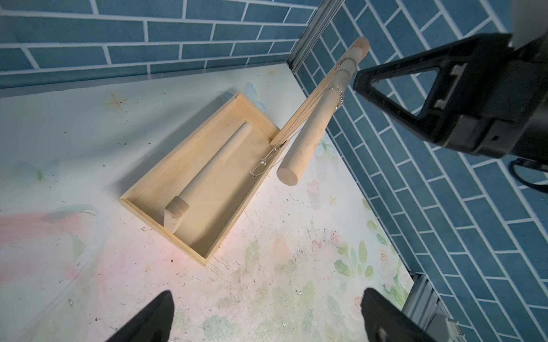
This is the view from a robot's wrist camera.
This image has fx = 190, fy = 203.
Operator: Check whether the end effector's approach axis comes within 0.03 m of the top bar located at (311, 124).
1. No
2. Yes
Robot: 1.
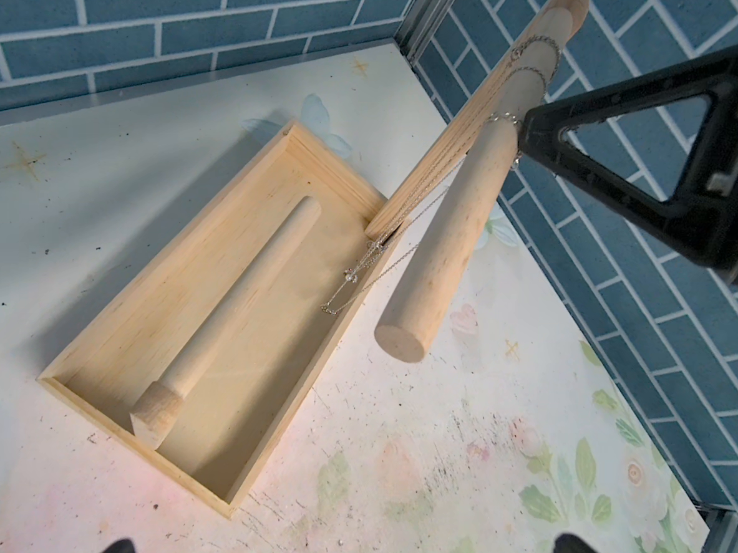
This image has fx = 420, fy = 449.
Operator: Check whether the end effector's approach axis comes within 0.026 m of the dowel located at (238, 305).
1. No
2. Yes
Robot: 1.
